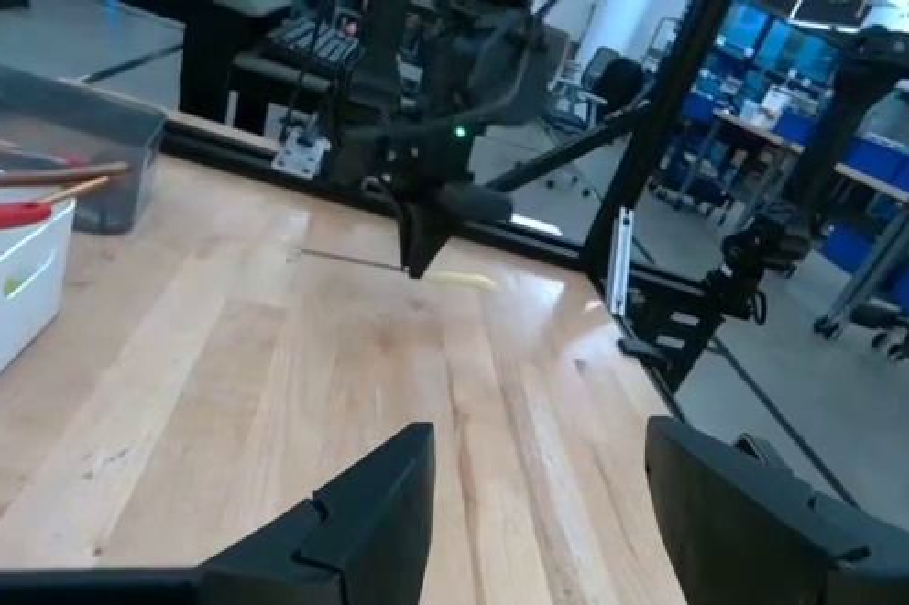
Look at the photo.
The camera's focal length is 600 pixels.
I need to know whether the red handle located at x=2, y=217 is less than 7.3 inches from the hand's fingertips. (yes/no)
No
